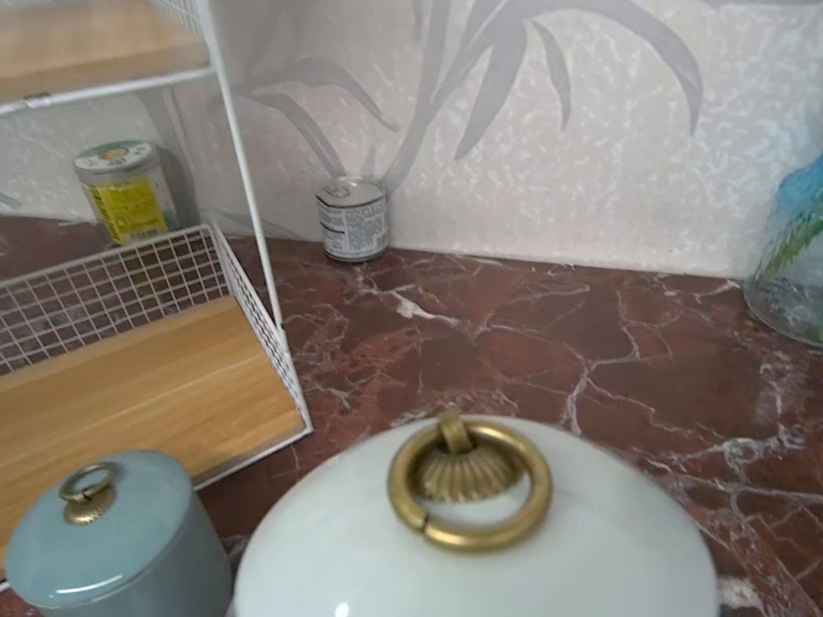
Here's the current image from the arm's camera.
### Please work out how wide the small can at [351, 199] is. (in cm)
For the small can at [351, 199], the width is 7.0 cm.

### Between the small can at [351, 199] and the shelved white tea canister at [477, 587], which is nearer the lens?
When the shelved white tea canister at [477, 587] and the small can at [351, 199] are compared by distance to the camera, the closer is the shelved white tea canister.

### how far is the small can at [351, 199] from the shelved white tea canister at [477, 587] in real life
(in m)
The shelved white tea canister at [477, 587] and the small can at [351, 199] sit about 0.534 m from each other.

